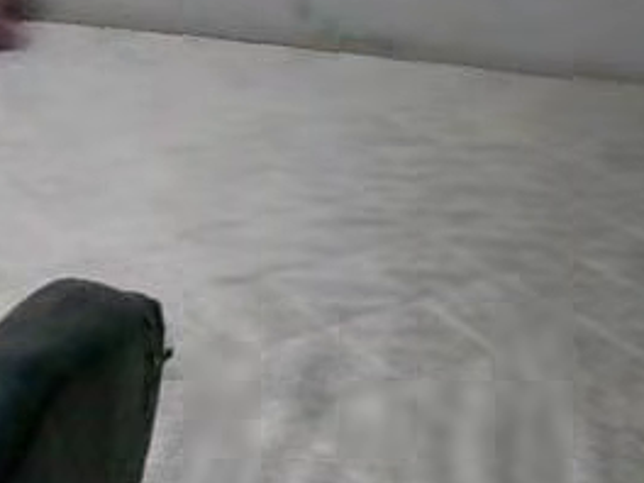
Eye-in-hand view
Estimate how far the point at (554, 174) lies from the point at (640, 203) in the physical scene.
~4.0 inches

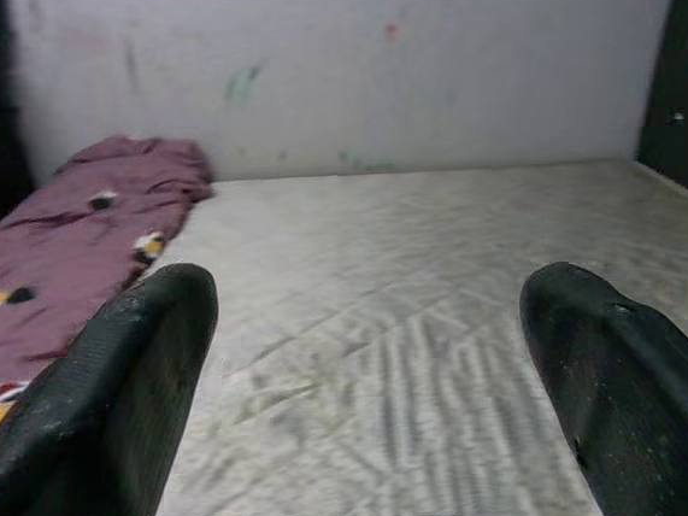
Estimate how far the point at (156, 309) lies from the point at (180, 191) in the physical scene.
~49.0 inches

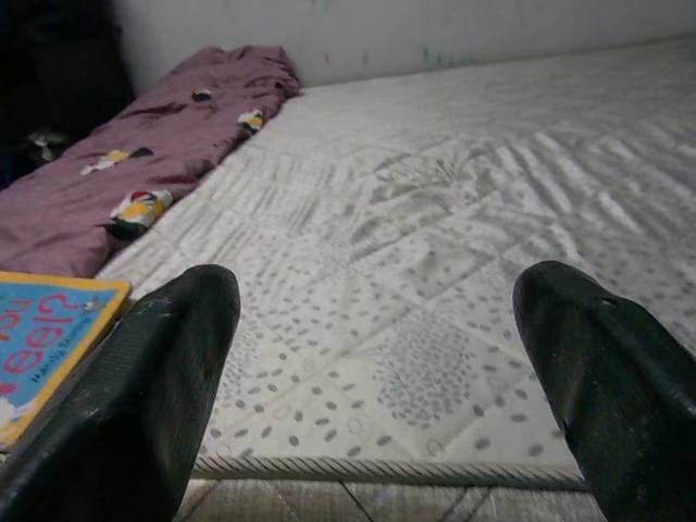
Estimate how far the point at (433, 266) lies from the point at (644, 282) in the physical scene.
~6.4 inches

